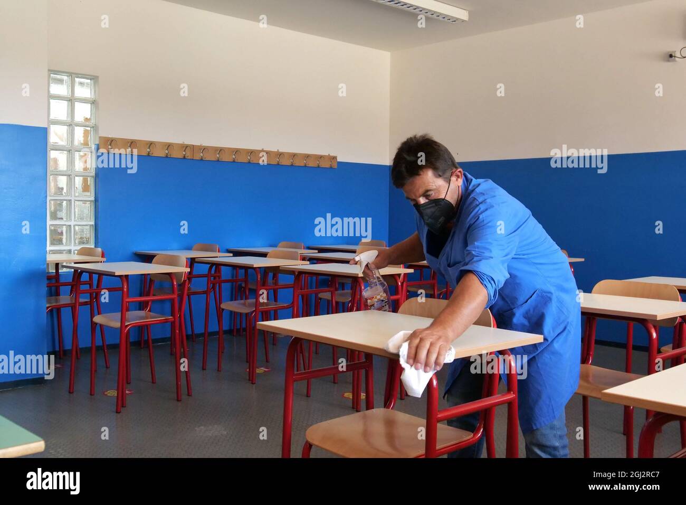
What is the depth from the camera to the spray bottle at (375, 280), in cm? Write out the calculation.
Edge pixels: (365, 251), (380, 311)
Physical size parallel to the image plane ≈ 24.8 cm
Size in pixels = √((380 - 365)² + (311 - 251)²) = 62 px
Focal length ≈ 640 px
Distance = focal length × physical size / size in pixels = 640 × 24.8 / 62 = 256.0 cm
